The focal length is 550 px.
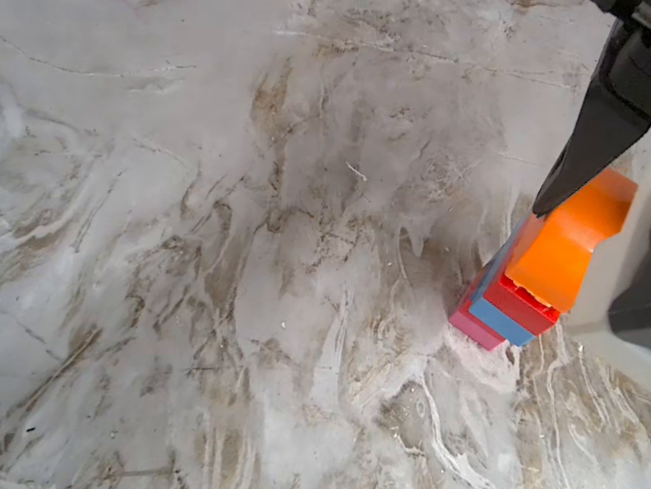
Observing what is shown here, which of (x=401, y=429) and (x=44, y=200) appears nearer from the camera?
(x=401, y=429)

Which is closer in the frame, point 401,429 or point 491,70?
point 401,429

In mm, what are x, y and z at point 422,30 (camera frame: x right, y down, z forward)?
(77, -151, 426)

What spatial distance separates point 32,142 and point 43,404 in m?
0.15

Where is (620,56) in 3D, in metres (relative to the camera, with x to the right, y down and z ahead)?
(0.088, -0.051, 0.158)

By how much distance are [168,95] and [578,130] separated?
277 mm

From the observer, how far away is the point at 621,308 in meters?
0.11

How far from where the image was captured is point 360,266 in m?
0.34

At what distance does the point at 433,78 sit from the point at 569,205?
0.22 meters

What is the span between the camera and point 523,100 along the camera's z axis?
0.41 m

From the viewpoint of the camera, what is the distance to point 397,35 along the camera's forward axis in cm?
42.2

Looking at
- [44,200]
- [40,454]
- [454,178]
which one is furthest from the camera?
[454,178]

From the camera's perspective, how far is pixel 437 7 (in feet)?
1.44

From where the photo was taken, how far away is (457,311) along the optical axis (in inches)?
12.87

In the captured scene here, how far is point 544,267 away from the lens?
222mm

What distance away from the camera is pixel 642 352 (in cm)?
10.9

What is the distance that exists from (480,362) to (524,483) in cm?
6.8

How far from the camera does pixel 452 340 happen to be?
33.2 cm

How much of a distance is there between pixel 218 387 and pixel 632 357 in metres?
0.24

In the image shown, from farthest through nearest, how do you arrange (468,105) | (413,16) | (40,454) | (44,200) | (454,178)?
(413,16) > (468,105) > (454,178) > (44,200) > (40,454)

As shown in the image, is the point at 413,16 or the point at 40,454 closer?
the point at 40,454

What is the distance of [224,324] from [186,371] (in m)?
0.03

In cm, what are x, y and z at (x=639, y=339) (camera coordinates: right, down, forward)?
(6.3, 1.8, 10.5)
